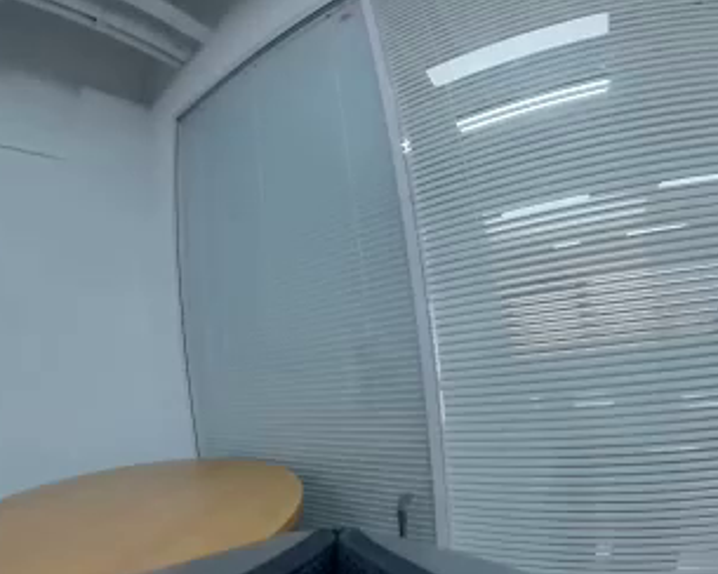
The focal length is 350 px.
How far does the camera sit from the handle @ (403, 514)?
0.771 metres

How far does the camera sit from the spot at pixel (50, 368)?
1.028 metres

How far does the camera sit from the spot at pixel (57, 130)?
1.313 metres

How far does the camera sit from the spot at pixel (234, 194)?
1.300 metres

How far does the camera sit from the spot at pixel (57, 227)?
1.210 metres

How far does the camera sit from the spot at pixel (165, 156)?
1.611 metres

